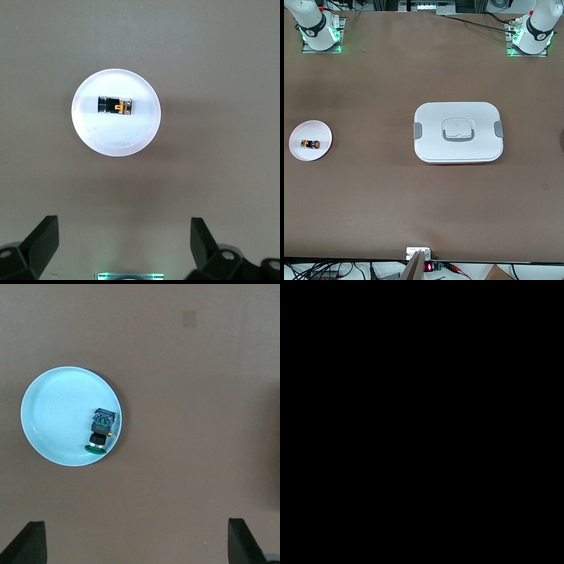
[request] the depth at the green-blue cap at 102,430, in centimeters?
[reply] 54.6
[request] Is the fingertip distance to the light blue plate at 57,417 shorter than 68 centimetres? Write 1 for yes and 0 for no.
[reply] 1
[request] Am I to the right of the green-blue cap at 102,430, meaning I should slide left? Write 1 for yes and 0 for no.
[reply] 1
